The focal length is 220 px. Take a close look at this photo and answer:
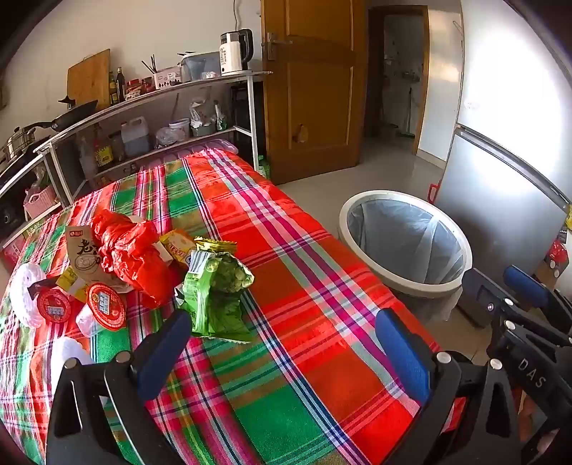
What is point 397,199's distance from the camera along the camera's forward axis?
396 mm

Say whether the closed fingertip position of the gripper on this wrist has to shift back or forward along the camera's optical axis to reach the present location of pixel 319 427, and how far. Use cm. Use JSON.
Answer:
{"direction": "back", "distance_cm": 2.8}

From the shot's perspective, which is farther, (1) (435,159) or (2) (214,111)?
(1) (435,159)

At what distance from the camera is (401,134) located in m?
2.738

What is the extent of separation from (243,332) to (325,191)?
4.265 ft

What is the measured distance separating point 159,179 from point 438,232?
0.560 metres

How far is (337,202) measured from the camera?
49.50 inches

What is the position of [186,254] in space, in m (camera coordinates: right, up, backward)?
(-0.093, -0.007, -0.198)

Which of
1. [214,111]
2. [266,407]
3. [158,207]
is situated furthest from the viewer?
[214,111]

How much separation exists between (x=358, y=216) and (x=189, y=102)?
4.248 ft

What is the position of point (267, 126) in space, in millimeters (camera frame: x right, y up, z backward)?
(-89, 680, -1122)

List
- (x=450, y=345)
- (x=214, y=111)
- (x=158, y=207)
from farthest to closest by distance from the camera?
1. (x=214, y=111)
2. (x=450, y=345)
3. (x=158, y=207)

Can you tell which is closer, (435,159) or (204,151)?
(204,151)

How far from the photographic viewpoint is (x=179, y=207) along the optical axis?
0.288m

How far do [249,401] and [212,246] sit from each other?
116 mm

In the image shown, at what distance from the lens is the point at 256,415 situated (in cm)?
11.0

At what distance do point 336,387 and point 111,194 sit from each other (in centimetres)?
47.6

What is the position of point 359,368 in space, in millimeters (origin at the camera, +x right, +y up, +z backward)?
(54, -86, -131)

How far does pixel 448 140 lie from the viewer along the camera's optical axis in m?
1.644

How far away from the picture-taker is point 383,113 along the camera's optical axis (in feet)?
8.122

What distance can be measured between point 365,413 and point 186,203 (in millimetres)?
321

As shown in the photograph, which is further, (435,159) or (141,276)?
(435,159)

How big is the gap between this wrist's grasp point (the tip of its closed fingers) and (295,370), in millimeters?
51

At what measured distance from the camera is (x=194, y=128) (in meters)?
1.066

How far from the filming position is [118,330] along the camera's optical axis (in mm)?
148

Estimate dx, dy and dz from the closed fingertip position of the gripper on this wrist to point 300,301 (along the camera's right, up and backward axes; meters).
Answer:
(0.015, -0.010, -0.045)

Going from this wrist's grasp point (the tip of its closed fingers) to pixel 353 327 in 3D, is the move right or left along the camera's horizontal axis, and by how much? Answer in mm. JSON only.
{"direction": "right", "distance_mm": 55}
